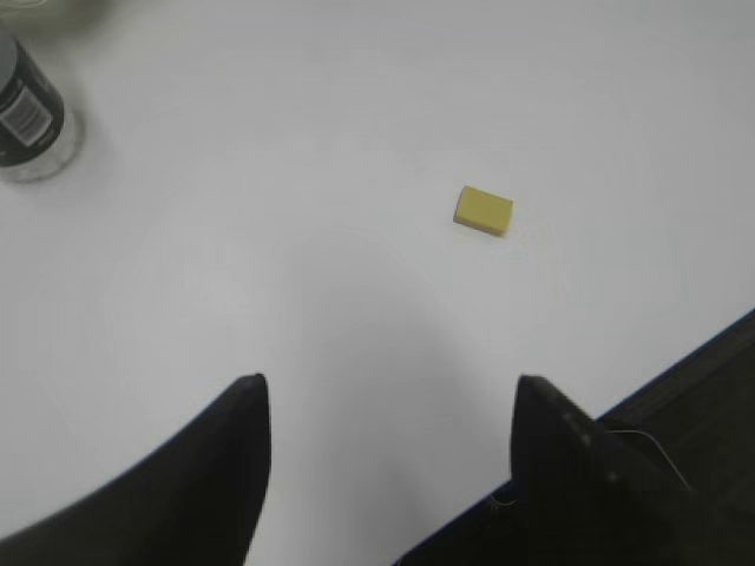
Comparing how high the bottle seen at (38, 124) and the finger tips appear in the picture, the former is higher.
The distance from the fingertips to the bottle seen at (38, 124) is 28.1cm.
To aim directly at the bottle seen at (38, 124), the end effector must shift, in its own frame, up.
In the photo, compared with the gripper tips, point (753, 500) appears lower.
